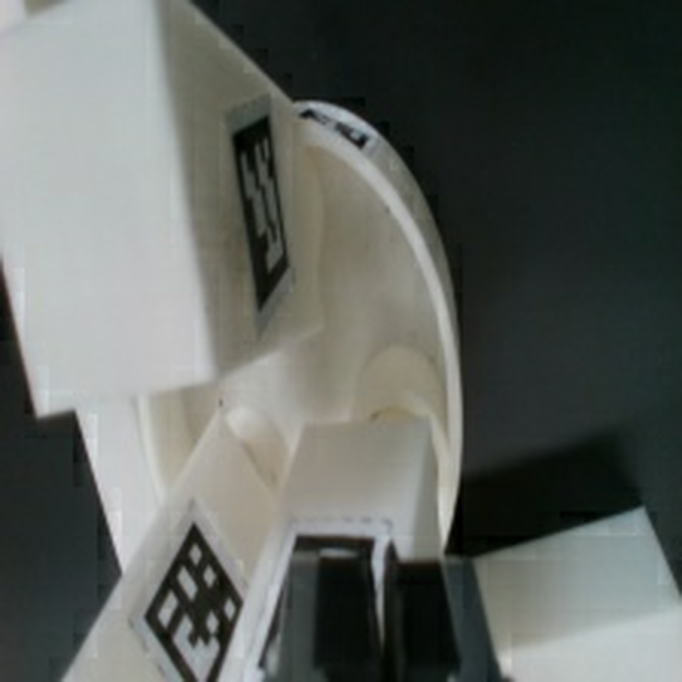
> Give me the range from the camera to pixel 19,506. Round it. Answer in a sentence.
It's 21 cm away.
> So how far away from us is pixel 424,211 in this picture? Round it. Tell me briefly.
15 cm or so.
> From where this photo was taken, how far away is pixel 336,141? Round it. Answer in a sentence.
I'd estimate 13 cm.
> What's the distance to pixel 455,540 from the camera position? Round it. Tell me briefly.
About 18 cm.
